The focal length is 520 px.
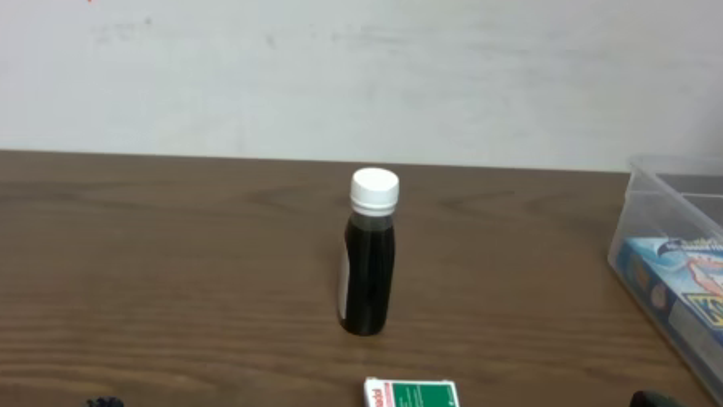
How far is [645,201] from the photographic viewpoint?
413 millimetres

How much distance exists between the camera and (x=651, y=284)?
406mm

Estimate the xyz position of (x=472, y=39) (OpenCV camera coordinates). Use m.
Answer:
(0.119, -0.176, 0.572)

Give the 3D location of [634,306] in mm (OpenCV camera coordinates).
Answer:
(223, 85, 418)

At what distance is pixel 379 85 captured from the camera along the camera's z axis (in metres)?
0.588

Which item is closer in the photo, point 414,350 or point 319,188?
point 414,350

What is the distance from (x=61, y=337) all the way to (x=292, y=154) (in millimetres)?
336

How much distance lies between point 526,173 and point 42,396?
53.9 cm

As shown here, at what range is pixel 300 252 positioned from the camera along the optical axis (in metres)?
0.452

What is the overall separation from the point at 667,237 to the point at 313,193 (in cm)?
32.9

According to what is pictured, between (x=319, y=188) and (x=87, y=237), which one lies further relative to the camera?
(x=319, y=188)

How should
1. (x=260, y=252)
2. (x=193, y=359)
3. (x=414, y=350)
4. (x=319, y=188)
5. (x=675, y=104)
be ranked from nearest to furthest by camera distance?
(x=193, y=359) → (x=414, y=350) → (x=260, y=252) → (x=319, y=188) → (x=675, y=104)

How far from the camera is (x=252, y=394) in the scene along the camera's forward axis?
0.309 m

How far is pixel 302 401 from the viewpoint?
308 mm

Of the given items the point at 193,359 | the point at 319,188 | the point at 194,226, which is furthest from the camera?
the point at 319,188

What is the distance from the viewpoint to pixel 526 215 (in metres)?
0.545

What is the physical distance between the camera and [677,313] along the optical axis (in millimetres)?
374

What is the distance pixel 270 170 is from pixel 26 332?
0.306m

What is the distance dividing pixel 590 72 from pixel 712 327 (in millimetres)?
347

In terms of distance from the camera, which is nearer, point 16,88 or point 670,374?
point 670,374

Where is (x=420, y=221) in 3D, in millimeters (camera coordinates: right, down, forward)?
(59, 19, 514)

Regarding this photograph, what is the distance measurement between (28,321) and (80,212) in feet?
0.513

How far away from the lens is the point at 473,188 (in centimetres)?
59.1
